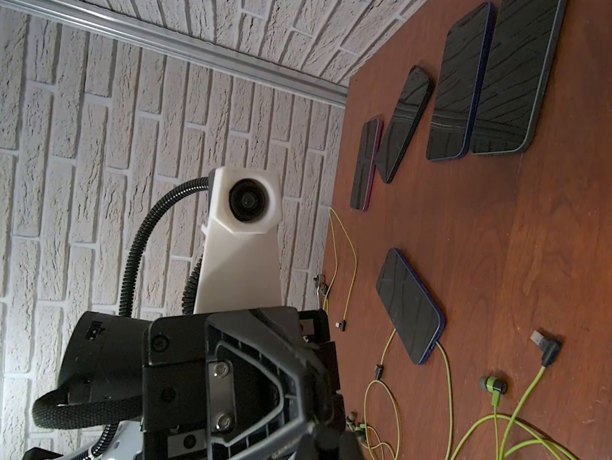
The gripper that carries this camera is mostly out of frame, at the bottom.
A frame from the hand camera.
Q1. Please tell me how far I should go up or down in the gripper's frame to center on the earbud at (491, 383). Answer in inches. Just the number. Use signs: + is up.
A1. -5

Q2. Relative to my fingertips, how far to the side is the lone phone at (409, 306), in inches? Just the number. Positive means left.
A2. -4

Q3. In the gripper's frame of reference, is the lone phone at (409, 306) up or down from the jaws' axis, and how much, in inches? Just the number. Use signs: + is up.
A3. -6

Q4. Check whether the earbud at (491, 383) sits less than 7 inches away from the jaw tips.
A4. No.

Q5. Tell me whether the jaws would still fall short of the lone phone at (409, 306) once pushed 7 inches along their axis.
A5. Yes.

